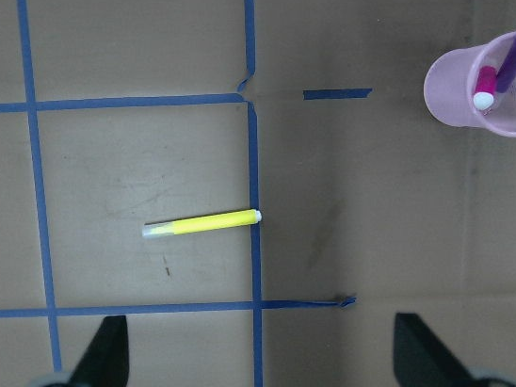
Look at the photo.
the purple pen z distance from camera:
38.5cm
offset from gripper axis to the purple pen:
23.8cm to the right and 12.1cm up
